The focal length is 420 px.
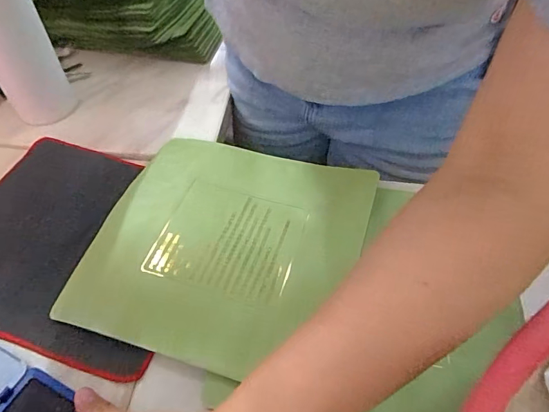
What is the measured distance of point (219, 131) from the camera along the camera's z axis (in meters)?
0.485

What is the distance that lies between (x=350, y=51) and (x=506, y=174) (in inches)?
8.91

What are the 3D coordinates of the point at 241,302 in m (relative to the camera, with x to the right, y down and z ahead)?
(-0.027, 0.078, 0.338)

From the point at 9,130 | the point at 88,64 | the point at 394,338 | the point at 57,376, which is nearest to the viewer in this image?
the point at 394,338

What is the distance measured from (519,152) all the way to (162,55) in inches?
19.60

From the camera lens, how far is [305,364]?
219mm

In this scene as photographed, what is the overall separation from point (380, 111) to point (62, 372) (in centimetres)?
38.5

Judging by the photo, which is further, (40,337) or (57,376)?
(40,337)

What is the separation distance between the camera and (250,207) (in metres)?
0.400

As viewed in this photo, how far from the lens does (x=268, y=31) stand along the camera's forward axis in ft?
1.272

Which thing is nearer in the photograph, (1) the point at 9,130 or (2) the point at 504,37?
(2) the point at 504,37

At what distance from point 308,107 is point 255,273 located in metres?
0.215

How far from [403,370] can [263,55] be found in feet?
1.043

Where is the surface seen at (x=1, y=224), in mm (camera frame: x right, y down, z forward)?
(-281, 20, 429)

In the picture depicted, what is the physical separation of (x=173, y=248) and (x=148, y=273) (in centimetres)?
3.0

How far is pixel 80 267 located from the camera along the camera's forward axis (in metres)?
0.365

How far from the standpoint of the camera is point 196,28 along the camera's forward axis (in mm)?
565

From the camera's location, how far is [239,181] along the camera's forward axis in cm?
42.2

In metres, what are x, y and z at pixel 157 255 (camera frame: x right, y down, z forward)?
(-0.101, 0.043, 0.359)

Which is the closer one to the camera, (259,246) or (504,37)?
(504,37)

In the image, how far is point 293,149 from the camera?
0.547 metres

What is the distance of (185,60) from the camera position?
1.849ft

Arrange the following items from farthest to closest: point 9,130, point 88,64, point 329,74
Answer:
point 88,64, point 9,130, point 329,74
